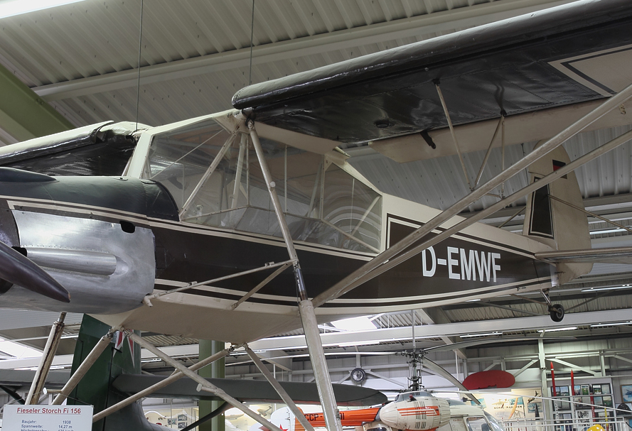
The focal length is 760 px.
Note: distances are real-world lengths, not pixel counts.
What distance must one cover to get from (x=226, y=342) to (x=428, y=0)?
4.37m

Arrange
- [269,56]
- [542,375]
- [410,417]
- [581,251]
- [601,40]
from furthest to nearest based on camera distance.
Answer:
1. [542,375]
2. [410,417]
3. [269,56]
4. [581,251]
5. [601,40]

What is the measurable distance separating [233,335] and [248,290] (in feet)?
1.87

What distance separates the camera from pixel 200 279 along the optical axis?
18.1 feet

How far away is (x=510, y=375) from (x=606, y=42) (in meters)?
18.6

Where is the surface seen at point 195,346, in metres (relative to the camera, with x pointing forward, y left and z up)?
(20.59, 3.32, -3.61)

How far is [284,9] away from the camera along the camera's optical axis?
28.1ft

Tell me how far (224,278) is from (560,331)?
24.4 metres

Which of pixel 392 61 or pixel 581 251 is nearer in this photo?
pixel 392 61

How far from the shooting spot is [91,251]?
15.9 feet

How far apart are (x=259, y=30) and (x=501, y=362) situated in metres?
22.5

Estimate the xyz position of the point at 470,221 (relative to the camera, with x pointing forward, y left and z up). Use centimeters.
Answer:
(552, -109, -4)

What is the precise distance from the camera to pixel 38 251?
4556 millimetres

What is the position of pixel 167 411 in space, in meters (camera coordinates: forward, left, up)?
(28.26, 5.63, -7.44)

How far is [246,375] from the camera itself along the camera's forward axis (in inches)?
1186

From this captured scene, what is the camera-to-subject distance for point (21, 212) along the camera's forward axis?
460 centimetres

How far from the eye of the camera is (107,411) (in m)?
6.17

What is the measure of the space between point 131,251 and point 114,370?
4834 millimetres

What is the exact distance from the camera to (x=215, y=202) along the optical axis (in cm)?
589

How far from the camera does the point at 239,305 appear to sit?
576 centimetres

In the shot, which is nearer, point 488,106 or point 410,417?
point 488,106

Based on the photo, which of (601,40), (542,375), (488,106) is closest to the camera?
(601,40)

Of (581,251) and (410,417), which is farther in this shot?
(410,417)
